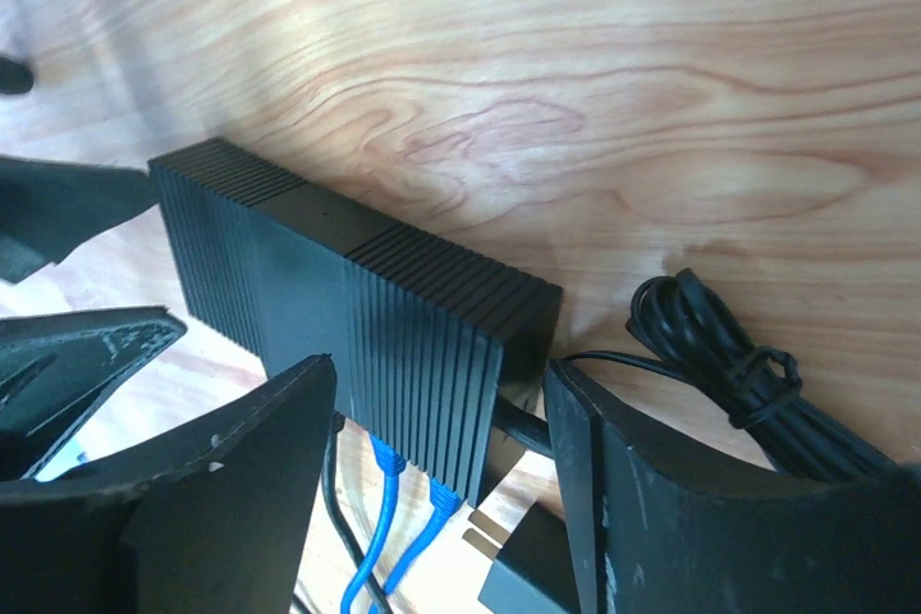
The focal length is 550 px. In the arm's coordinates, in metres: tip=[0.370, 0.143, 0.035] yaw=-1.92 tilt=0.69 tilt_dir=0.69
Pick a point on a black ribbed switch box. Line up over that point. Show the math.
Black ribbed switch box: pixel (315, 278)
Going straight down, the gripper lands at: (440, 370)
Offset right in the picture ≈ -0.036 m
Offset up in the picture ≈ 0.021 m
Picture right, in the arm's axes = (cos(yaw), sin(yaw)) = (cos(-1.92), sin(-1.92)) = (-0.342, -0.940)
Picture up, in the arm's axes = (-sin(yaw), cos(yaw)) = (0.940, -0.342)
Move = offset right · picture right + offset up · picture up = -0.036 · (-0.342, -0.940) + 0.021 · (0.940, -0.342) = (0.032, 0.027) m
Target = tip + move = (0.370, 0.143) + (0.032, 0.027) = (0.402, 0.170) m
Length of the move = √(0.032² + 0.027²) = 0.042 m
Lined up to begin with (within 0.02 m)? 0.042 ≥ 0.02, so no
